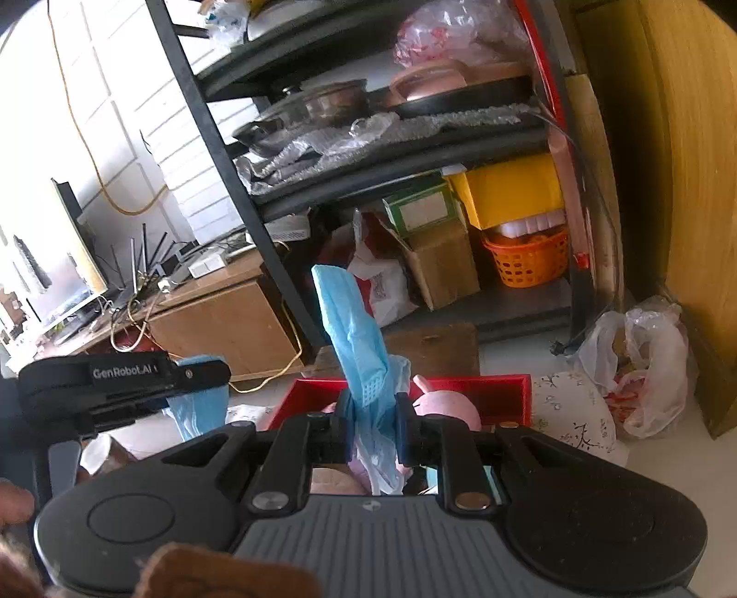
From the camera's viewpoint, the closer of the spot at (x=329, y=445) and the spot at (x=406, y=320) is the spot at (x=329, y=445).
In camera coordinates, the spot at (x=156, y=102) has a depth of 70 cm.
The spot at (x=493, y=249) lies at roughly 67 cm from the camera.
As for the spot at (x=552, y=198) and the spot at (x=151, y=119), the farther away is the spot at (x=151, y=119).
